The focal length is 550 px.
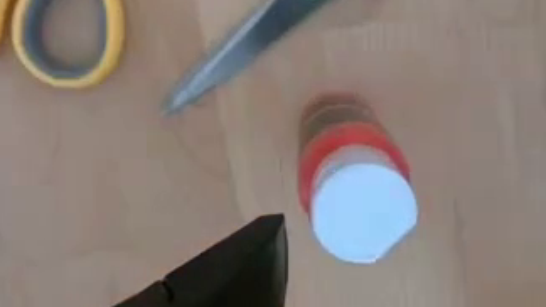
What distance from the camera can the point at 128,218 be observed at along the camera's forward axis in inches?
9.34

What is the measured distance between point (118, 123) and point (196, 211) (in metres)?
0.05

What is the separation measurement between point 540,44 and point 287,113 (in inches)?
4.36

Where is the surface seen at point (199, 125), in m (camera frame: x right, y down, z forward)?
(-0.028, -0.011, 0.227)

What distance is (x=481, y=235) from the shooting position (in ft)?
0.77

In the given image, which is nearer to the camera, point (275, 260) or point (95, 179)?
point (275, 260)

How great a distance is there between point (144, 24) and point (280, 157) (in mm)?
74

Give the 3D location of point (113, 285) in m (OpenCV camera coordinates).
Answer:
(-0.065, 0.056, 0.244)

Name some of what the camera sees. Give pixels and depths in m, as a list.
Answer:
- white-capped red bottle (361, 193): 0.134 m

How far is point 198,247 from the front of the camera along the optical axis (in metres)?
0.24

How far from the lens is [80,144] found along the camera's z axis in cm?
23.1

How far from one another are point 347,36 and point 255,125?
52 mm

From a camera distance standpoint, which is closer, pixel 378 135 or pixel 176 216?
pixel 378 135

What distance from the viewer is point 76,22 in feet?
0.72

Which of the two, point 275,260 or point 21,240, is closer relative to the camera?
point 275,260

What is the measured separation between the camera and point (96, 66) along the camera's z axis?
8.51 inches

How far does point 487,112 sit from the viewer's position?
0.726ft

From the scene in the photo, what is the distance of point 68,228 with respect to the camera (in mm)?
239
